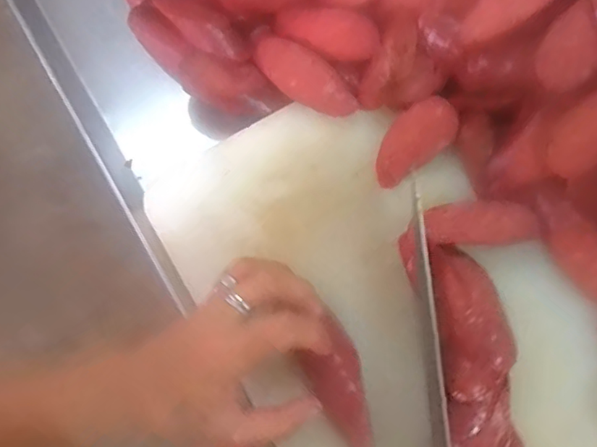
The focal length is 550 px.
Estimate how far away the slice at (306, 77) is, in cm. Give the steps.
Opposite edges: (257, 42), (354, 112)
Real span ≈ 8.7 cm
Span in pixels = √((354 - 257)² + (112 - 42)²) = 120 px
Depth = focal length · real span / span in pixels = 550 · 8.7 / 120 = 39.9 cm
